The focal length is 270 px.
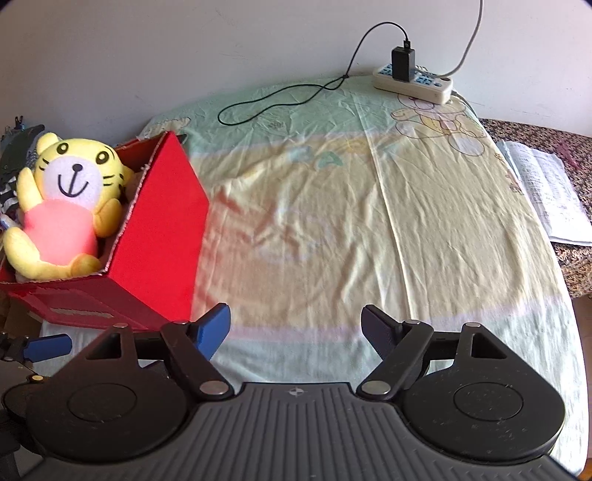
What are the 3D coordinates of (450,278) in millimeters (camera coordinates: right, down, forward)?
(158, 40, 252)

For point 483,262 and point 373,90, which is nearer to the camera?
point 483,262

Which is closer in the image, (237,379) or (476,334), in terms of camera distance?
(476,334)

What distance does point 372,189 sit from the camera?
1.113 ft

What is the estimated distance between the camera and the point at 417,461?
33 millimetres

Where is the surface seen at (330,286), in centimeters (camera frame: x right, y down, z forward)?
(3.3, 4.6, 27.3)

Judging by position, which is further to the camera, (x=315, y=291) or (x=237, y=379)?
(x=315, y=291)

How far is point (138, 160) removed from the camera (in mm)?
292

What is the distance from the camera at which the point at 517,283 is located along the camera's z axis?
0.228 meters

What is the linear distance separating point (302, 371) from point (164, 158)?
24.9 cm

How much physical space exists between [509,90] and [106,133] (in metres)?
1.202

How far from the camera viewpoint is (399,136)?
39.4cm

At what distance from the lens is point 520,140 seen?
1.743ft

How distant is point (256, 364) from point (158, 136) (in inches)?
10.44

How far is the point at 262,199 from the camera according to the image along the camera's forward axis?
359mm

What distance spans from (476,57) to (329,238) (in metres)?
0.624

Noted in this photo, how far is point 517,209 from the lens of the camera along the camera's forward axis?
0.281m

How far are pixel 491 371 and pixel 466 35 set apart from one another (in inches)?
28.30

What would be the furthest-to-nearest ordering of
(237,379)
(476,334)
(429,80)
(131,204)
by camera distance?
(429,80) > (237,379) > (131,204) > (476,334)

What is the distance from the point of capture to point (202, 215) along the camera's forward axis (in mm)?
343

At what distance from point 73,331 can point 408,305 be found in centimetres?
42.9

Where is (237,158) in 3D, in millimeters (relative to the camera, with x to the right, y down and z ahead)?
(-96, -131, 424)

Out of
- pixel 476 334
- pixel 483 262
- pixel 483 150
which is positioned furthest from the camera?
pixel 483 150
